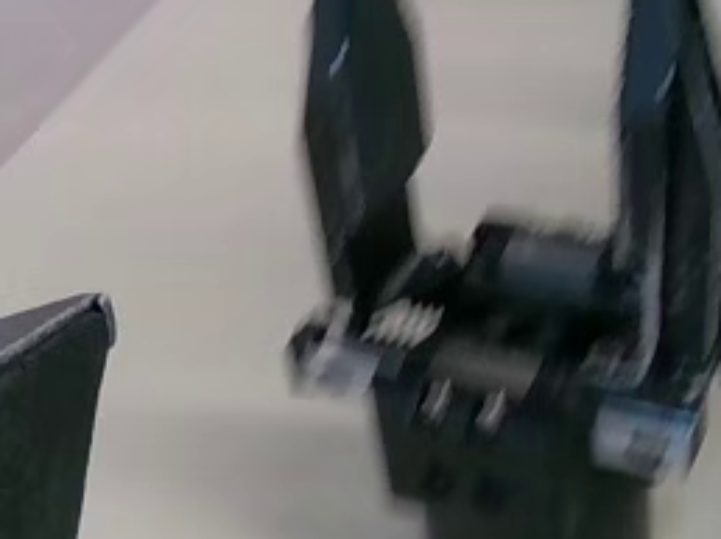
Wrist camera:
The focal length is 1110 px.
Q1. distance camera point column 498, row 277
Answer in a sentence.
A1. From where the picture was taken, point column 498, row 277 is about 20.1 cm away.

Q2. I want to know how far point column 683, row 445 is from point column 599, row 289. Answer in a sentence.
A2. A string stretched from point column 683, row 445 to point column 599, row 289 would measure 3.2 cm.

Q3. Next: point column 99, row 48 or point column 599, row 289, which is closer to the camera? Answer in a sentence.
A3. The nearer to the camera, of point column 99, row 48 and point column 599, row 289, is point column 599, row 289.

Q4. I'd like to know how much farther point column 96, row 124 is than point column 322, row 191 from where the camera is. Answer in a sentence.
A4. Taking point column 322, row 191 as the reference, point column 96, row 124 is farther away by 24.1 cm.

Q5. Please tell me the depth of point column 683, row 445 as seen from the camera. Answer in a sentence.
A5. Point column 683, row 445 lies at roughly 17.5 cm from the camera.

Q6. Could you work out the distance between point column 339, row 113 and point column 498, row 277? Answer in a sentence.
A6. The direct distance between point column 339, row 113 and point column 498, row 277 works out to 4.4 cm.

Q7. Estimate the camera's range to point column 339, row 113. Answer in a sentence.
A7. Point column 339, row 113 appears at a camera distance of 18.1 cm.

